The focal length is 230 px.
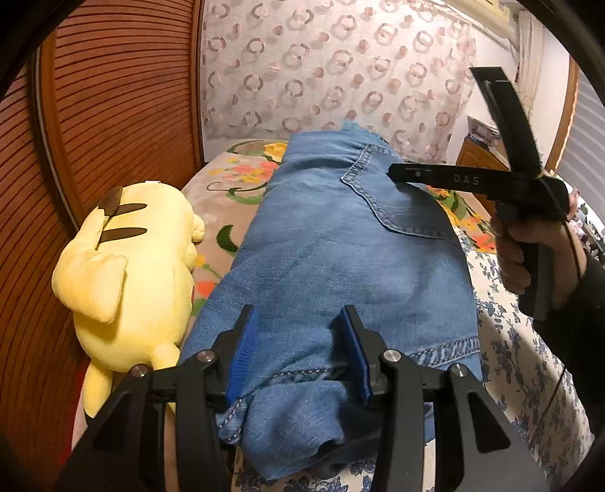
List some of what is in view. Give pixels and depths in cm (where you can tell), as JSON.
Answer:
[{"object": "slatted wooden door", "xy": [114, 94]}, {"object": "blue-and-white floral sheet", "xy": [522, 360]}, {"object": "yellow plush toy", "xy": [129, 272], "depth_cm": 27.1}]

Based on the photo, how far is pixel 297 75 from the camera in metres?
1.391

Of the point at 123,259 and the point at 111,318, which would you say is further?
the point at 123,259

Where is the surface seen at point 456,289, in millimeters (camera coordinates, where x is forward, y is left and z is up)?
(119, -96, -24)

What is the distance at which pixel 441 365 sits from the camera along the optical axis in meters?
0.089

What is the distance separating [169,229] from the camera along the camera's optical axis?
37.3 centimetres

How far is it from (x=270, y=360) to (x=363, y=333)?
0.134ft

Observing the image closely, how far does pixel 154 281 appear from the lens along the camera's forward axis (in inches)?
11.61

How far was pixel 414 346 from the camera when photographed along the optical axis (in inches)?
3.76

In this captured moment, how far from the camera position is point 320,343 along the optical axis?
98 millimetres

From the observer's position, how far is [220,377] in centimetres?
6.5

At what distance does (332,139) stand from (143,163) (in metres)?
0.622

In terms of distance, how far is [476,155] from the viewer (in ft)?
4.857

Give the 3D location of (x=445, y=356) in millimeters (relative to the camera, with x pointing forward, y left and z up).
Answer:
(92, -73, -53)

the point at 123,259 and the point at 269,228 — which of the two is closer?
the point at 269,228

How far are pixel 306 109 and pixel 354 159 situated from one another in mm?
1732

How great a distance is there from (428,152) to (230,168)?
174.9 centimetres

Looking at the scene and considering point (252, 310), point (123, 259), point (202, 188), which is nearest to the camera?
point (252, 310)
